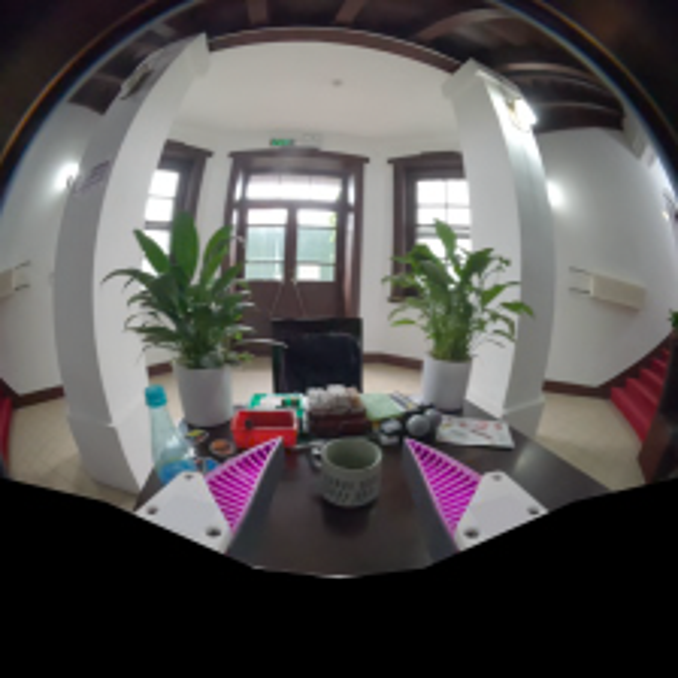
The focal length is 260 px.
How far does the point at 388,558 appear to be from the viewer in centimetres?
25.8

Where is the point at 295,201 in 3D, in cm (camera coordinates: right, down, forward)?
(-63.2, -189.0, 329.0)

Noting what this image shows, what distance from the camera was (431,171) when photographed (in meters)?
2.83

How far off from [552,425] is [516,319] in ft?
4.06

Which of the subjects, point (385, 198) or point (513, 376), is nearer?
point (513, 376)

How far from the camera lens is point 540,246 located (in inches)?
39.30

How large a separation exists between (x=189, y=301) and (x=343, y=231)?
3.24 m

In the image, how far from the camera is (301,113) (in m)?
2.25

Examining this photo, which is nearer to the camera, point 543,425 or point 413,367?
point 543,425

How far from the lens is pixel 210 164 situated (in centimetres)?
262.1

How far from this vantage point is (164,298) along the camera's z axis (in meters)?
0.47

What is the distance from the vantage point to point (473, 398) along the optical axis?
132.2 cm

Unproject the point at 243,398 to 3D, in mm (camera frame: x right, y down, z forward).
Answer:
(-844, 526, 2154)

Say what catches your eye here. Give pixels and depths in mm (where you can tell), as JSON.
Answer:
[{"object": "blue label", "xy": [177, 467]}, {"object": "red box", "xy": [261, 428]}, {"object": "dark round table", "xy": [334, 534], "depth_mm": 308}, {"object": "grey-green mug", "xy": [346, 467]}, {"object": "dark chair", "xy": [319, 355], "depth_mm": 1103}]

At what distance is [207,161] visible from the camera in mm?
2593

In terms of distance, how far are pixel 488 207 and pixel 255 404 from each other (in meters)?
1.42

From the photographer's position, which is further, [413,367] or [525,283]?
[413,367]

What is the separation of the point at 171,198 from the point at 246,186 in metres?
1.10
